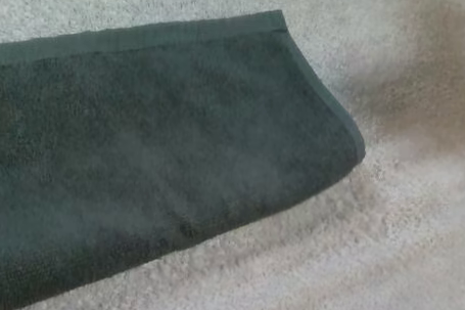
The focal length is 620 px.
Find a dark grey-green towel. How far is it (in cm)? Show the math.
Position in the image: (33, 169)
Edge pixels: (71, 35), (145, 261)
Apparent span = √((145 - 71)² + (261 - 35)²) = 238 px
Actual span ≈ 14.0 cm
Distance = focal length · actual span / apparent span = 620 · 14.0 / 238 = 36.5 cm
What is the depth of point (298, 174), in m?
0.420
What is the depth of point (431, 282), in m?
0.451
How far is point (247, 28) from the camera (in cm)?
43.5
